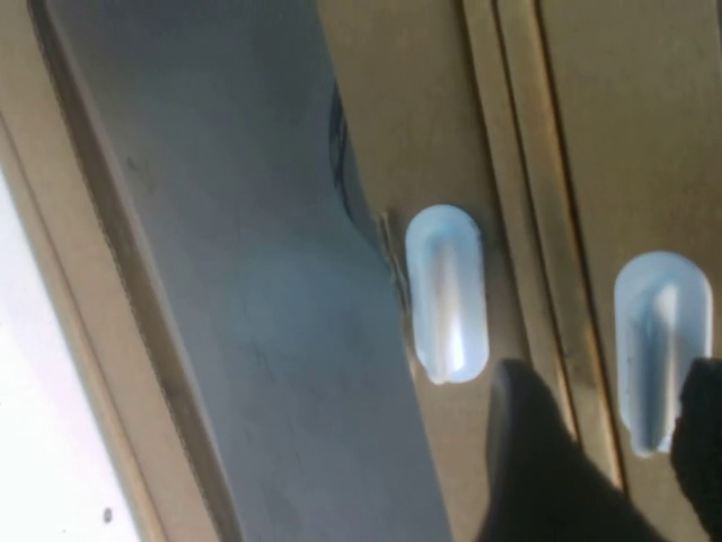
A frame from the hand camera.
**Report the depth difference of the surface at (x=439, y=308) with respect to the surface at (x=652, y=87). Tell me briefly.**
3 cm more distance.

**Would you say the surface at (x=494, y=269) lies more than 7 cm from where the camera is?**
Yes.

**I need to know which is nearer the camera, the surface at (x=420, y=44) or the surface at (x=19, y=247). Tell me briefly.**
It's the surface at (x=420, y=44).

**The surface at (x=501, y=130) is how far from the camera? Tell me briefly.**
Maybe 13 cm.

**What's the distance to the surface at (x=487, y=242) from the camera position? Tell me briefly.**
14 cm, roughly.

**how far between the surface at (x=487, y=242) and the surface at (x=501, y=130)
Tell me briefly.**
Just about 2 cm.

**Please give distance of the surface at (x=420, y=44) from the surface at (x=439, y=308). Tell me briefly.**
Somewhere around 5 cm.

